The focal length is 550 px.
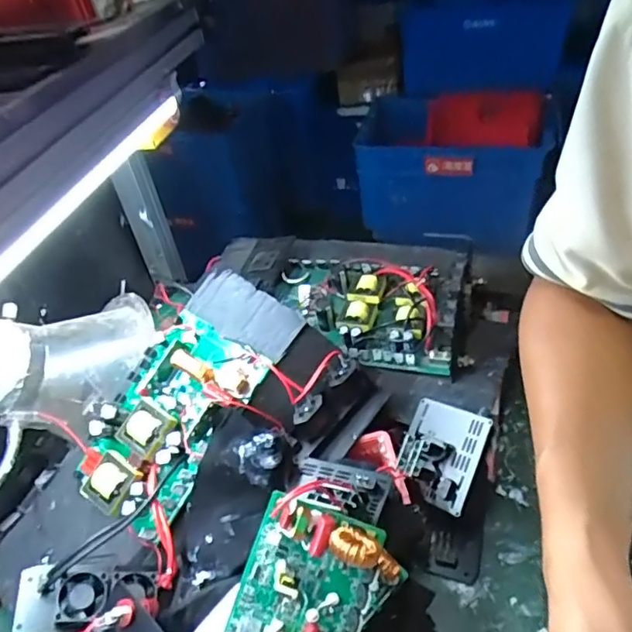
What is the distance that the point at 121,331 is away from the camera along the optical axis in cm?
66.2

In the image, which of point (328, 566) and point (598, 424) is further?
point (328, 566)

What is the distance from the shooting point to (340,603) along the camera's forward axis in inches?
17.07

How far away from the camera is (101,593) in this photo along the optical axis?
0.496 m

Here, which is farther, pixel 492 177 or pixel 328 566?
pixel 492 177

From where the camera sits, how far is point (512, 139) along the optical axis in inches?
67.66

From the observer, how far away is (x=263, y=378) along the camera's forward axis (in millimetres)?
568

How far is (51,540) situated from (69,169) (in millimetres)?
386

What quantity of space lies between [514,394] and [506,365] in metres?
0.042

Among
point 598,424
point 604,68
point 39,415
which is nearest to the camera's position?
point 604,68

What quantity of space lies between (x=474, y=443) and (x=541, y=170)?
1258 mm

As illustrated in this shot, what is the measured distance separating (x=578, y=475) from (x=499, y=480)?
33.1cm

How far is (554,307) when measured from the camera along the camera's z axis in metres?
0.375

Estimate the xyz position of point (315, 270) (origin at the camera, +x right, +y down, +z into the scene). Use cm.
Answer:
(-0.1, -6.9, 84.7)

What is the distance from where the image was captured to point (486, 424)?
1.799 feet

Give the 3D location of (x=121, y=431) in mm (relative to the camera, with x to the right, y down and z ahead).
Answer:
(-198, 117, 560)

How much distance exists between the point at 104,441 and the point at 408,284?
0.413 m

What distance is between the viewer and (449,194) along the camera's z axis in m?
1.701

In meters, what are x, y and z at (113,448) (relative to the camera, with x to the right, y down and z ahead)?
(-0.209, 0.136, 0.571)

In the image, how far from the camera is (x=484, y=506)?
0.594 metres

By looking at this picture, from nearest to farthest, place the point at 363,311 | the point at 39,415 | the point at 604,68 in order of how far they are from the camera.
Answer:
the point at 604,68 < the point at 39,415 < the point at 363,311

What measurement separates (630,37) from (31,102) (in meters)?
0.368

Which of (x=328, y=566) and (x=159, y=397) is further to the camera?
(x=159, y=397)
